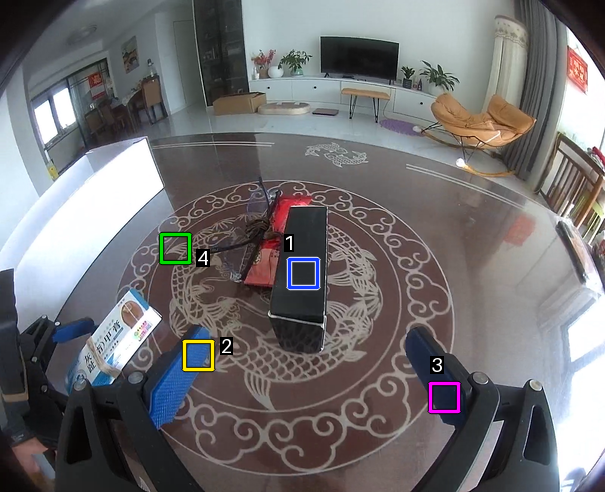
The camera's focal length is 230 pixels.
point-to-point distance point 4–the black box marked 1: 18.3 centimetres
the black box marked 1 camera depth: 14.4 centimetres
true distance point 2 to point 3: 10.6 centimetres
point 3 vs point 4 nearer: point 3
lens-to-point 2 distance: 9.4 centimetres
